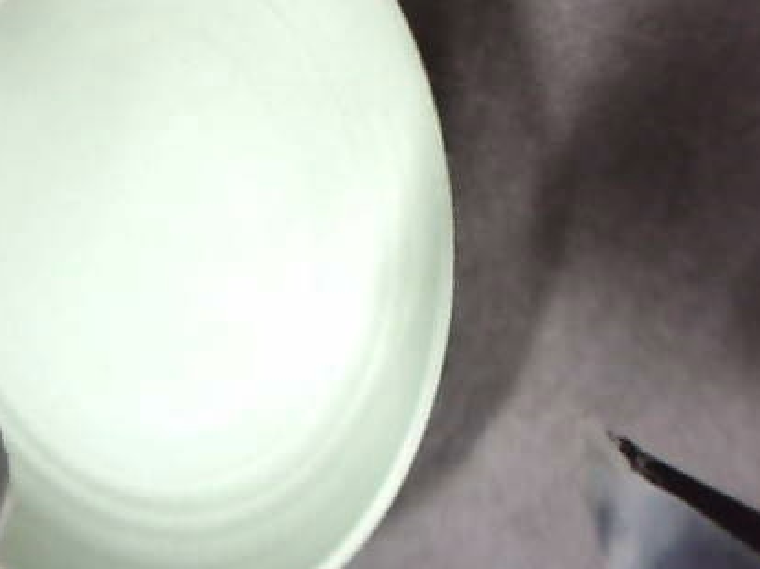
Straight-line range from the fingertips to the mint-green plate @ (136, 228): 0.098 m.
